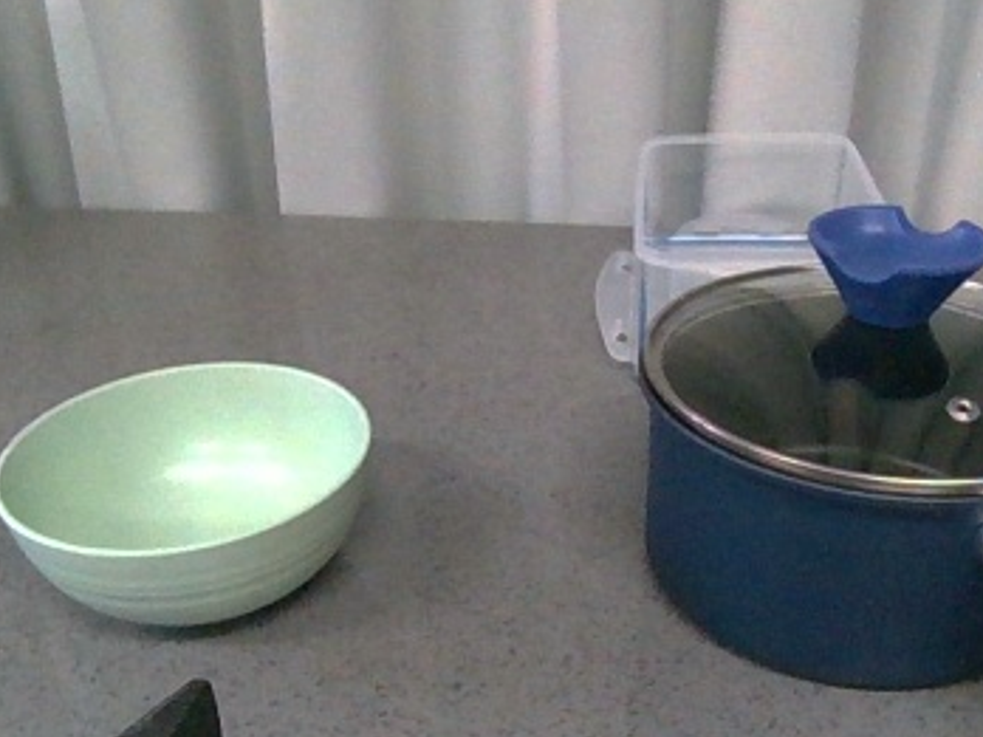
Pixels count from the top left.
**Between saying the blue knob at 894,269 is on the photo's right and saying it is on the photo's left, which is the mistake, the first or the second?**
the second

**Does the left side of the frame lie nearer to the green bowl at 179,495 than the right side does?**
yes

